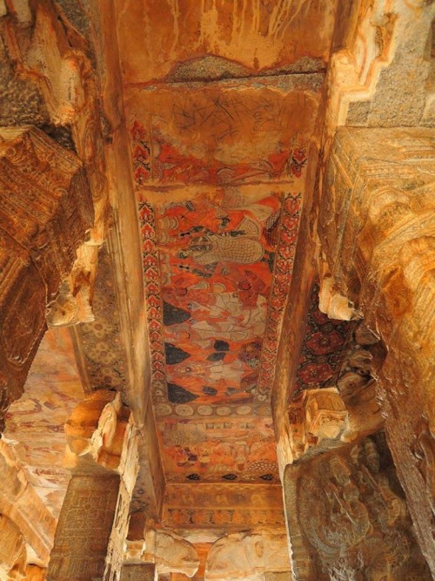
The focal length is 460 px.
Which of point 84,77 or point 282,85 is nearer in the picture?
point 84,77

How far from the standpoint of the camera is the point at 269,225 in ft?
14.8

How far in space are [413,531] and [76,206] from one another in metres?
4.15

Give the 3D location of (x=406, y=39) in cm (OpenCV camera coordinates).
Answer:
(108, -142, 260)

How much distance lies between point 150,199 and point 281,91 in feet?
5.01

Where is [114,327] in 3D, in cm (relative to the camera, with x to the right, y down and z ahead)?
(-99, 36, 437)

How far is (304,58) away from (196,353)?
3.49 metres

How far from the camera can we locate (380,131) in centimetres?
288

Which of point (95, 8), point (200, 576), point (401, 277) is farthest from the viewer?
point (200, 576)

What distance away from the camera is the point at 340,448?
497 centimetres

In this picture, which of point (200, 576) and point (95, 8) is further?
point (200, 576)

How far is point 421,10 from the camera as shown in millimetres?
2492

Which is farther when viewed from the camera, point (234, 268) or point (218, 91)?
point (234, 268)

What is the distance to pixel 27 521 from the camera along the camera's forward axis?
24.4ft

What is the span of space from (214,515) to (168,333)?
11.9ft

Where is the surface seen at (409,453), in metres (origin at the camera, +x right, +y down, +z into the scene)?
(0.87, 0.74, 2.07)

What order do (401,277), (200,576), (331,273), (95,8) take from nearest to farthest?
(401,277) → (95,8) → (331,273) → (200,576)

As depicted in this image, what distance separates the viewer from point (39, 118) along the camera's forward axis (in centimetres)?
257

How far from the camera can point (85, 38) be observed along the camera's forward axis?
2.91 m

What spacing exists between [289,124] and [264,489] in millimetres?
5965

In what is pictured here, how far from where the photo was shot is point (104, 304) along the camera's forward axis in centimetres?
420

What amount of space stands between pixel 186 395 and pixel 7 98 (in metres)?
4.57

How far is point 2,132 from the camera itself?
7.99 ft
